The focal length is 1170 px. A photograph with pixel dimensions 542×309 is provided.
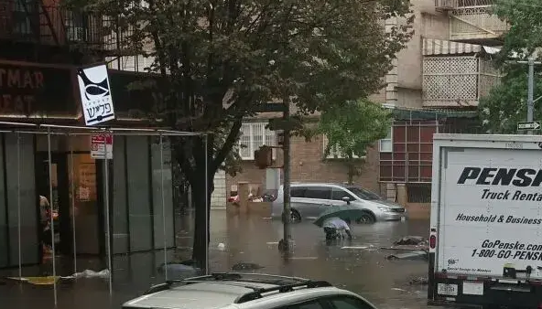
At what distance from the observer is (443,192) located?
1773 centimetres

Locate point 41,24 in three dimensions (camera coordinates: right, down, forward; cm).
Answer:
(-489, -277, 2585)

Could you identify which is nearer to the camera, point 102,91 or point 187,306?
point 187,306

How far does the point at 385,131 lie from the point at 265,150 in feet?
67.3

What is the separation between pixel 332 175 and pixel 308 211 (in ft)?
31.7

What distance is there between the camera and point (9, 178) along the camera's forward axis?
2475 cm

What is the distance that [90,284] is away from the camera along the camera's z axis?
74.2 ft

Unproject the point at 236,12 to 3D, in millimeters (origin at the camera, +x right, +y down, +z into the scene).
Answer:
(-645, -2730, 22929)

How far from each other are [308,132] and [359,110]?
54.9 feet

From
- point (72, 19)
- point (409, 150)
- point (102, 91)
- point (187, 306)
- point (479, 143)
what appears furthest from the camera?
point (409, 150)

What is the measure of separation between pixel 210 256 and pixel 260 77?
8.38 m

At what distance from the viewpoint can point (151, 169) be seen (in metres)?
27.7

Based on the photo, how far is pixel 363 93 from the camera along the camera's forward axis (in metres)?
27.0

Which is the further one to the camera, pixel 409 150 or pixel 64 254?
pixel 409 150

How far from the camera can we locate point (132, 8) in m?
23.2

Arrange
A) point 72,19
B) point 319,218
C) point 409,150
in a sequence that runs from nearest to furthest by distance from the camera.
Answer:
1. point 72,19
2. point 319,218
3. point 409,150

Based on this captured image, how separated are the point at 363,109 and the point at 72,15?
71.4ft

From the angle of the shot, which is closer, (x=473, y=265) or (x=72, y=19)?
(x=473, y=265)

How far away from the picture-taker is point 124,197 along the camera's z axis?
2694 cm

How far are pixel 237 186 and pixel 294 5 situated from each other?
96.6 ft

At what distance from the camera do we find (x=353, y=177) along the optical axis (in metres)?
53.2

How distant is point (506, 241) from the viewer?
17.4m

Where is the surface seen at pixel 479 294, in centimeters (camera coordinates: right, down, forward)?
(320, 215, 1771)
